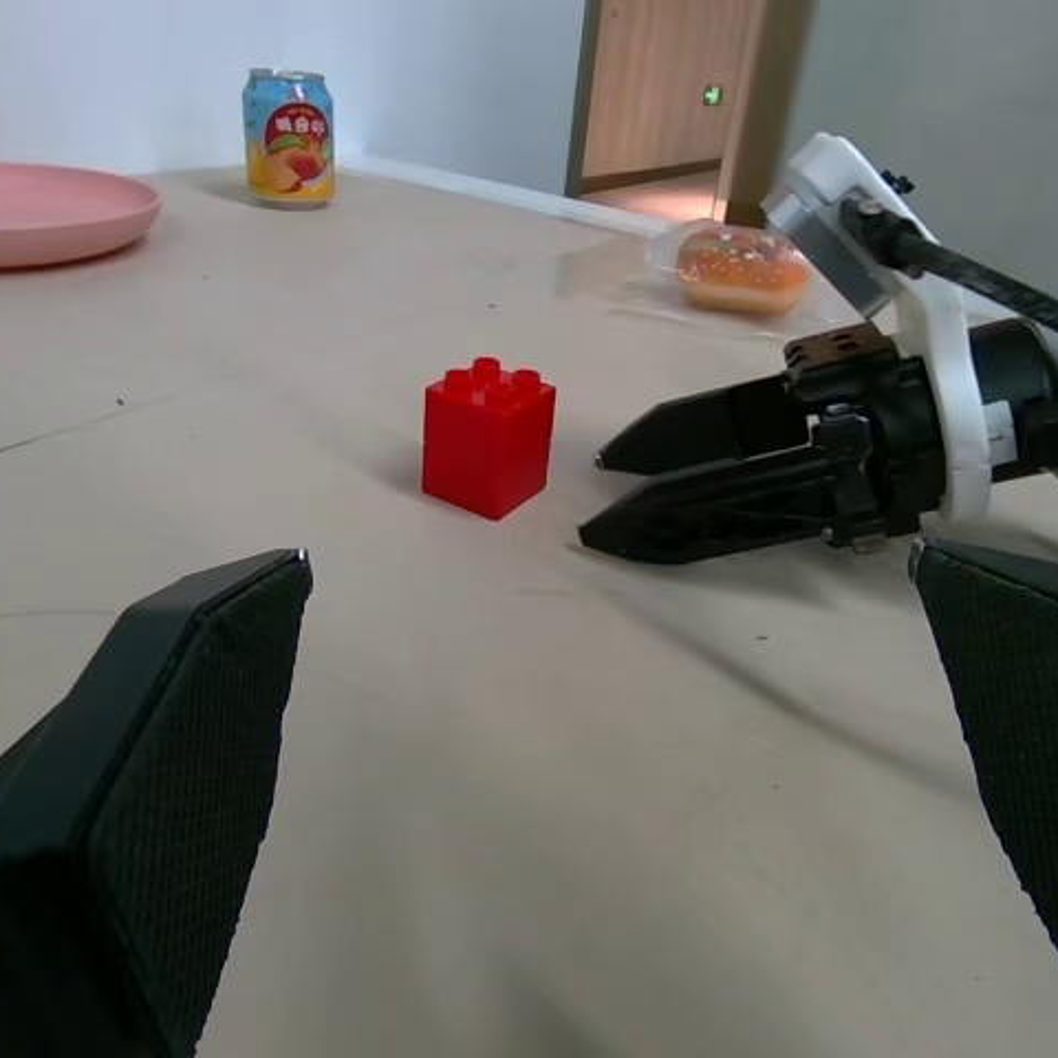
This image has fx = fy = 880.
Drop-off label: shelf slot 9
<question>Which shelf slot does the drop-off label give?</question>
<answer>Slot 9</answer>
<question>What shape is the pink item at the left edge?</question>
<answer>Round and shallow</answer>
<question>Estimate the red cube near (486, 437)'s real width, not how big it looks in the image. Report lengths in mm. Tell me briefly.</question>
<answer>Roughly 41 mm.</answer>
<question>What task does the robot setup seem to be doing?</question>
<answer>Tabletop pick-and-place with two grippers</answer>
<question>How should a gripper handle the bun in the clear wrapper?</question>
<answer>Grip it gently to avoid squashing it</answer>
